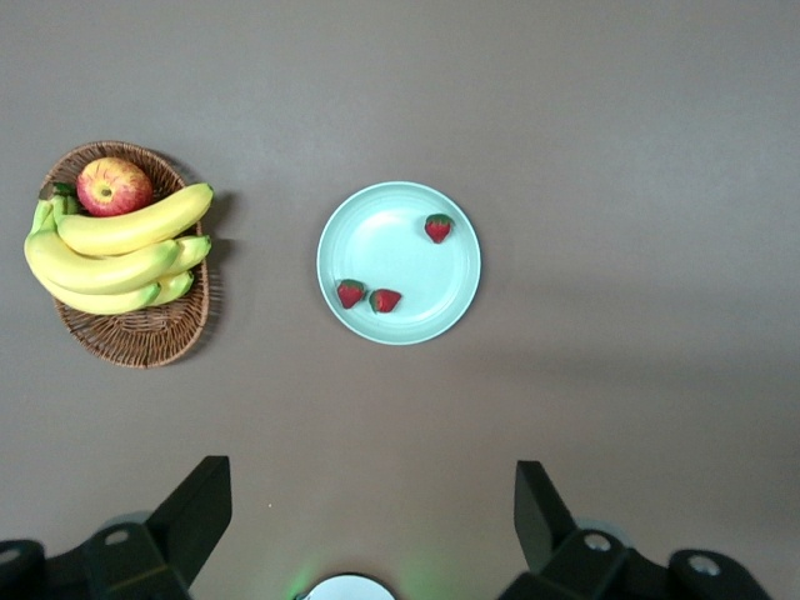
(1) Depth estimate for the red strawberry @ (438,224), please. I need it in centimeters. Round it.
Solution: 57 centimeters
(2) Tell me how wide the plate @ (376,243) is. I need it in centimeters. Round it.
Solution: 20 centimeters
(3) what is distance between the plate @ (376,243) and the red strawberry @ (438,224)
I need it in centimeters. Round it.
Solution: 8 centimeters
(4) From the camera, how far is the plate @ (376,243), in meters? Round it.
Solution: 0.61 meters
